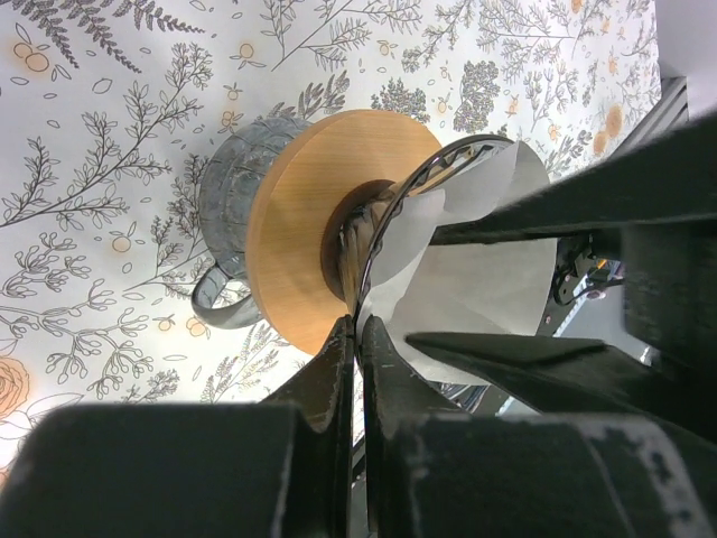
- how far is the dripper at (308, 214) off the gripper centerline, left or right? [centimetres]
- 2.1 cm to the left.
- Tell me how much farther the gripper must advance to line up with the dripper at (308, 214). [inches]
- The dripper at (308, 214) is 2.1 in ahead.
